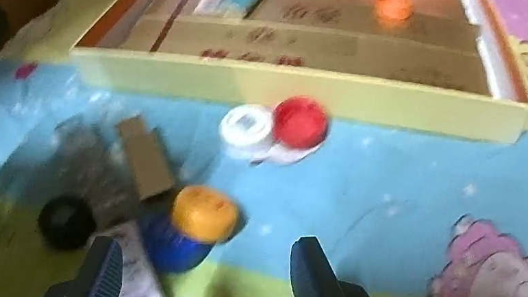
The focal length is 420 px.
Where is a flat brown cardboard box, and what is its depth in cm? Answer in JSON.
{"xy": [146, 158], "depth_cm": 22.2}
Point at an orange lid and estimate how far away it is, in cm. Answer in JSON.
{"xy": [192, 226], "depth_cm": 18.6}
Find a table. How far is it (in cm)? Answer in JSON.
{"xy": [389, 215], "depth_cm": 19.4}
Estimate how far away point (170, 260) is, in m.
0.185
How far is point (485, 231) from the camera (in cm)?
17.7
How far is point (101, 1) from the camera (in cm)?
39.7
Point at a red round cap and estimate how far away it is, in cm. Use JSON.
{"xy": [302, 121], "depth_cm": 23.6}
